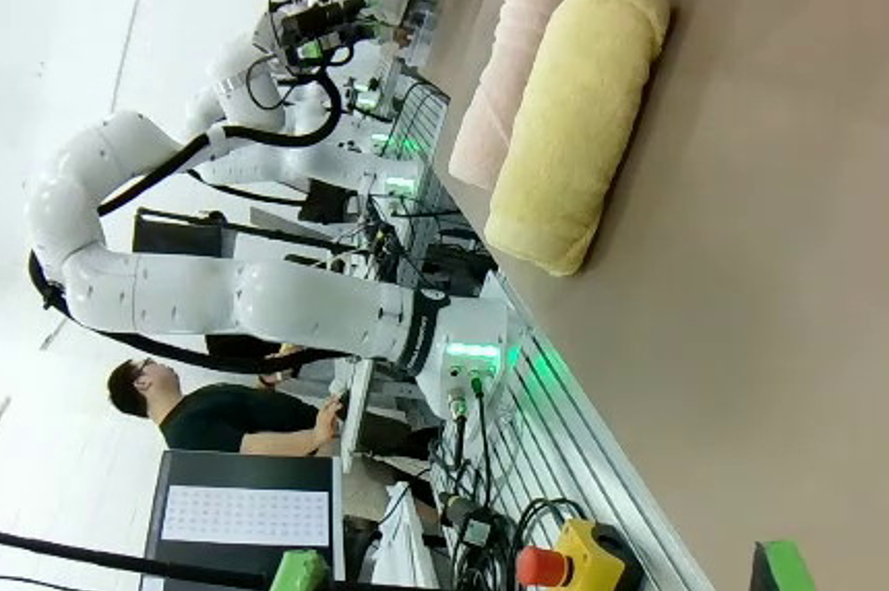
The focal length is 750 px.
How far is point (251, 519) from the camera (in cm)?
127.9
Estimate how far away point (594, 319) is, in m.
0.524
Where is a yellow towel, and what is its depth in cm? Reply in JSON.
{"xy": [602, 40], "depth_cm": 46.8}
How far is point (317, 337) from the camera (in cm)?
98.8
